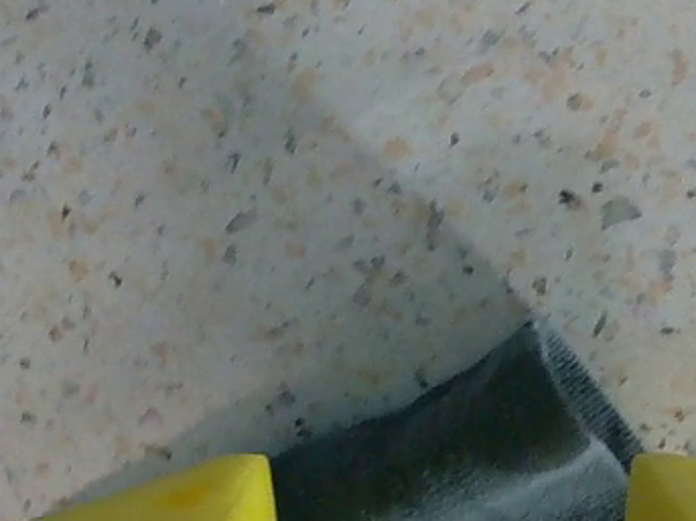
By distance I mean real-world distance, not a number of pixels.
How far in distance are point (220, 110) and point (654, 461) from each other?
0.076 m

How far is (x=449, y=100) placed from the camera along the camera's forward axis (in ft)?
0.368

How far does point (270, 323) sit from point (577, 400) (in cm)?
4.5

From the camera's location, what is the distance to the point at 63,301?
12.5 cm

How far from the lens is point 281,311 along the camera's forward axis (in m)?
0.119

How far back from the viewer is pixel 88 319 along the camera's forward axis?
125mm

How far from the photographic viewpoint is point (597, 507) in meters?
0.106

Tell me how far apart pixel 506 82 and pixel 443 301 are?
33mm

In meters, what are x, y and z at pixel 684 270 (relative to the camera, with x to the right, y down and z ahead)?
(0.047, 0.002, 0.107)

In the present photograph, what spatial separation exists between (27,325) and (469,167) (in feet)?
0.233

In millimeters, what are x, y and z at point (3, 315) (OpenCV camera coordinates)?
(-52, 8, 128)

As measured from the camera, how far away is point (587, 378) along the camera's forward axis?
4.34 inches

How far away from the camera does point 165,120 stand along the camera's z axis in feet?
0.395

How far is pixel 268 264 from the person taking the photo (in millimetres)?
119

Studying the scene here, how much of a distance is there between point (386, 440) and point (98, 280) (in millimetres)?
50

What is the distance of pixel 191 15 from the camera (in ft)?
0.389

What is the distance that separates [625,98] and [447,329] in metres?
0.042

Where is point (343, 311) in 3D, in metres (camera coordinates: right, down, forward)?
(0.000, 0.007, 0.117)
